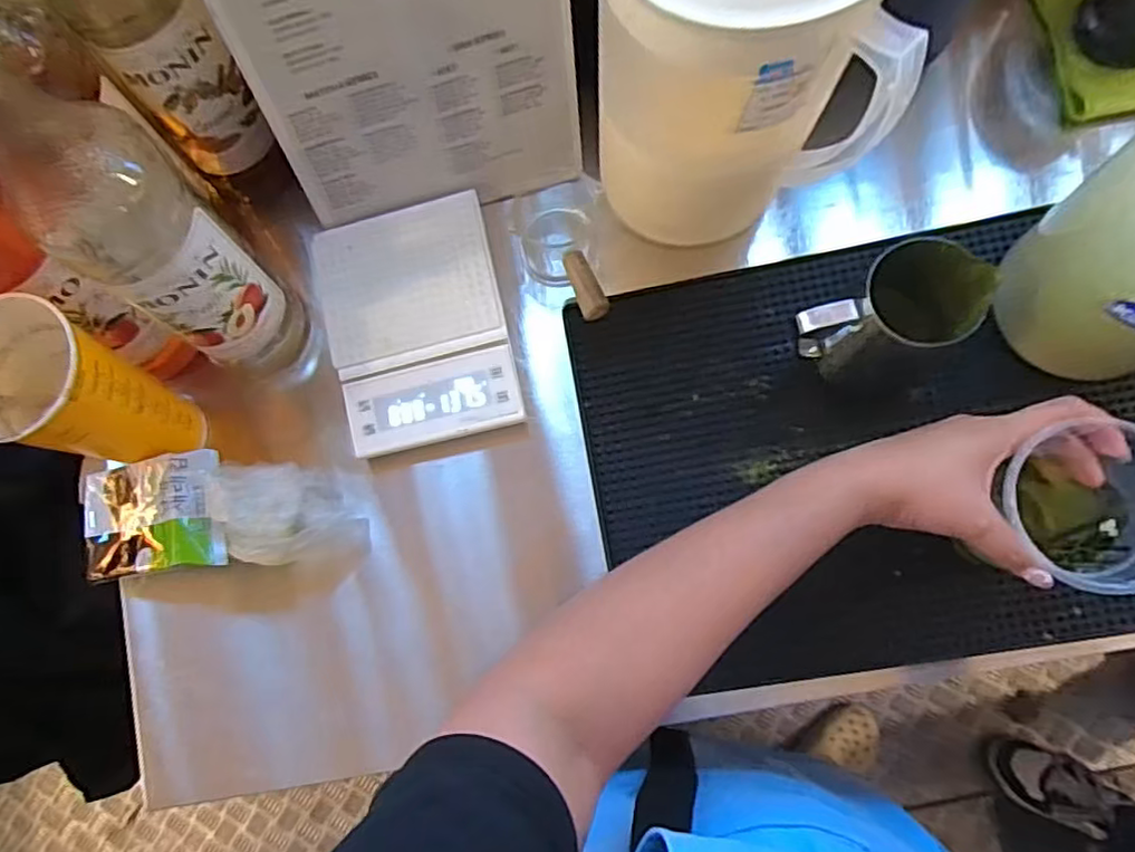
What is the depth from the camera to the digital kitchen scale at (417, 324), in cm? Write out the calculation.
Edge pixels: (389, 212), (445, 441)
True span across the view ≈ 17.6 cm
Apparent span = √((445 − 389)² + (441 − 212)²) = 236 px
Focal length ≈ 690 px
Distance from the camera = focal length × true span ÷ apparent span = 690 × 17.6 ÷ 236 = 51.5 cm
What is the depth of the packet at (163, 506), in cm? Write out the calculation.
Edge pixels: (84, 544), (222, 530)
True span across the view ≈ 9.9 cm
Apparent span = √((222 − 84)² + (544 − 530)²) = 139 px
Distance from the camera = focal length × true span ÷ apparent span = 690 × 9.9 ÷ 139 = 49.1 cm
